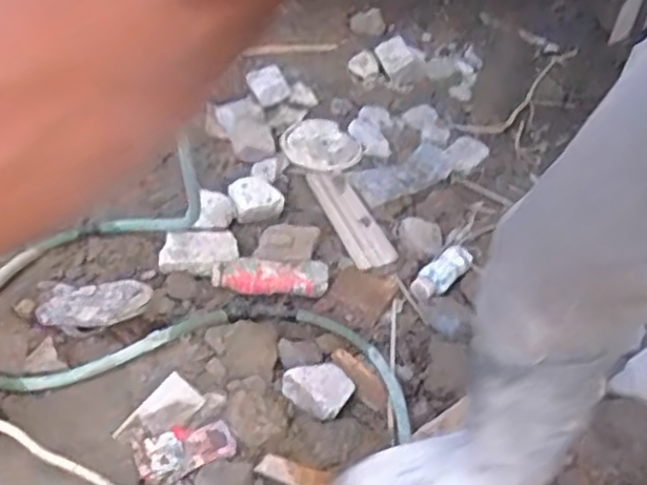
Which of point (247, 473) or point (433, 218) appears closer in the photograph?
point (247, 473)

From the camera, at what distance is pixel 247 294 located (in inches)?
47.23

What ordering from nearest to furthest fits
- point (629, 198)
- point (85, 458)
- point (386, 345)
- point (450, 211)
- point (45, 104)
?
1. point (45, 104)
2. point (629, 198)
3. point (85, 458)
4. point (386, 345)
5. point (450, 211)

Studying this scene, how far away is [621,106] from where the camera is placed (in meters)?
0.478

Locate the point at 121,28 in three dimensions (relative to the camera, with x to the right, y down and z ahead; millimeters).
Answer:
(-72, -76, 265)

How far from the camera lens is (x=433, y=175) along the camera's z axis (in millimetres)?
1490

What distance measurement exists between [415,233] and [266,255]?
0.293 metres

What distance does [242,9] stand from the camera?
27.8cm

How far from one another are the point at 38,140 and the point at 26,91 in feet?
0.057

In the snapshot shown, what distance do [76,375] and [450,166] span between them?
85.4 centimetres

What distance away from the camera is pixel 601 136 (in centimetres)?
48.3

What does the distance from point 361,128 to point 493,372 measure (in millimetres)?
1029

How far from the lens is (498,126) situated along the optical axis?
163.6 cm

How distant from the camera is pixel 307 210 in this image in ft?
4.564

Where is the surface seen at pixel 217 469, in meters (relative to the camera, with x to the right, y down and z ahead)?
(-0.140, 0.301, 0.956)

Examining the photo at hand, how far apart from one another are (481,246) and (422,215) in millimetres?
133

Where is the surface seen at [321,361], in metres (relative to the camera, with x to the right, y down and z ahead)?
(-0.003, 0.183, 1.106)

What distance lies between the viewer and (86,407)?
102.4 centimetres

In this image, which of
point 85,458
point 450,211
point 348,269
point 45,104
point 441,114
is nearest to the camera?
point 45,104

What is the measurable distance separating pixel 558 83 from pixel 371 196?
63.0 cm

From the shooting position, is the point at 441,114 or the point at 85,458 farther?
the point at 441,114

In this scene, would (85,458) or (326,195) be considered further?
(326,195)

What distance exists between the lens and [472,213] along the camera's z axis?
1422 mm
